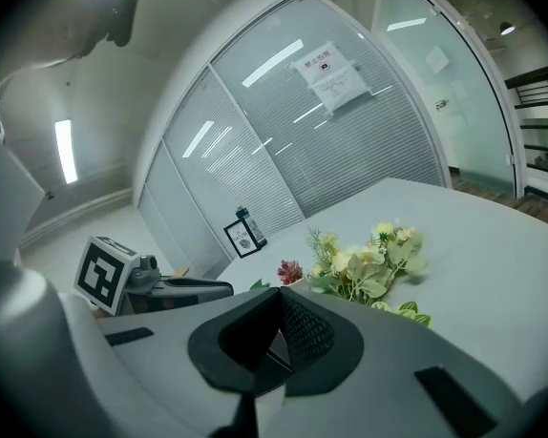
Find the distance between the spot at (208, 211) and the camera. 5.2 ft.
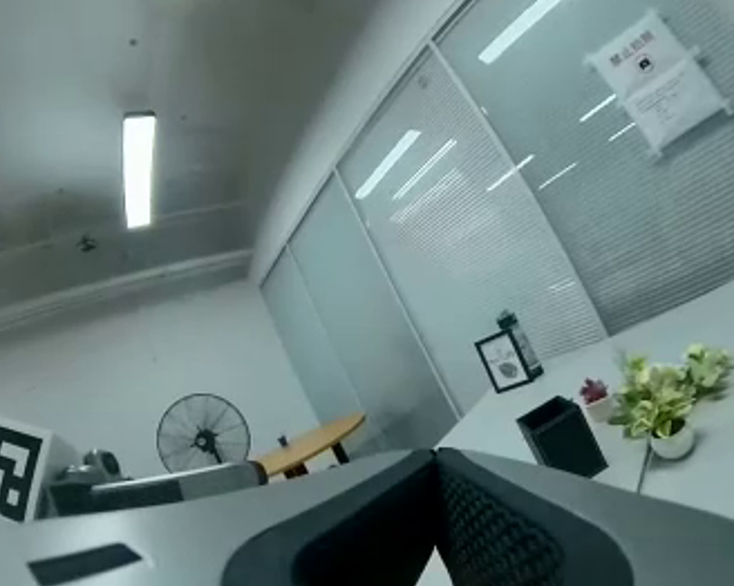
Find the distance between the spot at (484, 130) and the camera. 4.7 ft.
